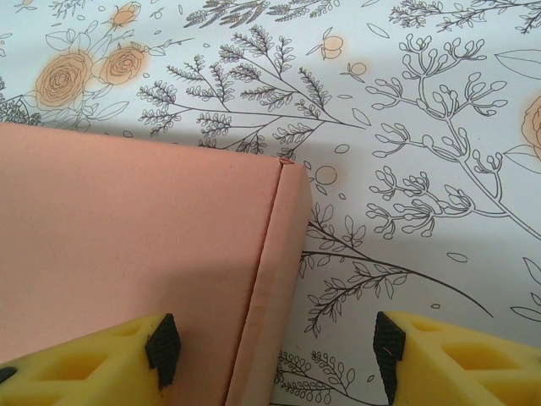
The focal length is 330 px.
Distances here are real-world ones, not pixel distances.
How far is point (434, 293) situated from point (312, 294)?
0.044 metres

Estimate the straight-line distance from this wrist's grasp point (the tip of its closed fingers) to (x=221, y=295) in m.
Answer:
0.019

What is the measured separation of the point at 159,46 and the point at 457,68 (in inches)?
6.14

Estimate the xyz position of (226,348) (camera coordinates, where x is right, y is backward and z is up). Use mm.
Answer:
(-13, -92, -41)

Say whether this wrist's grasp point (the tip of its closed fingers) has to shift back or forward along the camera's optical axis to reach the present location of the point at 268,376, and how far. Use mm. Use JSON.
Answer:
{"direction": "forward", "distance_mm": 19}

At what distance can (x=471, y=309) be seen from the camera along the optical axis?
114 mm

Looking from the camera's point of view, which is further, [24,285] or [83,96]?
[83,96]

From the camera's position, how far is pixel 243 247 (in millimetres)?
99

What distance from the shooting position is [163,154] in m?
0.115

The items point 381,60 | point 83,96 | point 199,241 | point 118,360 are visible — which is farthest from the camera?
point 83,96

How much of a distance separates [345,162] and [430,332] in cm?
8.1

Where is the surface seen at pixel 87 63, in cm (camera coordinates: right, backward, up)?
(-11.3, -19.8, 8.5)

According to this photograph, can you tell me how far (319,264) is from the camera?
5.15 inches

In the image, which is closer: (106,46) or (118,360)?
(118,360)

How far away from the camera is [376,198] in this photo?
13.3cm

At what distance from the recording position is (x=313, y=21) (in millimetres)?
168

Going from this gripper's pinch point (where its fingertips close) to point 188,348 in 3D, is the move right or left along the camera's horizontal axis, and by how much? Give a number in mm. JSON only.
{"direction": "left", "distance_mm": 25}

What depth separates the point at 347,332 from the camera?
121 mm

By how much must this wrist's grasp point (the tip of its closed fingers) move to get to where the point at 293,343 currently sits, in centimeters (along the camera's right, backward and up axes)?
(0.7, -3.1, -1.8)

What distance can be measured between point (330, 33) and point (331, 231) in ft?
0.329

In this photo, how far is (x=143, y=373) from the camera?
7.1 cm

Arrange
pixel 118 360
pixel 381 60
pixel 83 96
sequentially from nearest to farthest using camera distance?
pixel 118 360 < pixel 381 60 < pixel 83 96

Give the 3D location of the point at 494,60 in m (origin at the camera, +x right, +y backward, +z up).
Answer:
(0.095, -0.139, 0.061)

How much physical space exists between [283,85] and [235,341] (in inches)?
4.66

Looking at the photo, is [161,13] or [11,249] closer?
[11,249]

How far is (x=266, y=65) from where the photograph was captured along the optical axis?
0.166 meters

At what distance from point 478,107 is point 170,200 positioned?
5.01 inches
